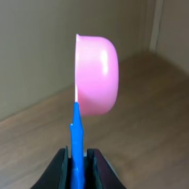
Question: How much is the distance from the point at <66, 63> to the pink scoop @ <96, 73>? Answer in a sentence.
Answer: The distance from the point at <66, 63> to the pink scoop @ <96, 73> is 466 mm.

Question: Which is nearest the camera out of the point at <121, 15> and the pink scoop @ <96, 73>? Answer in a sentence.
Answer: Measured from the camera, the closer of the point at <121, 15> and the pink scoop @ <96, 73> is the pink scoop @ <96, 73>.

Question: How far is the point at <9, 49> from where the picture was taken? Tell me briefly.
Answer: The point at <9, 49> sits 449 mm from the camera.

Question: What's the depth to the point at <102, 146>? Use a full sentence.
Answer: The distance between the camera and the point at <102, 146> comes out to 478 mm.

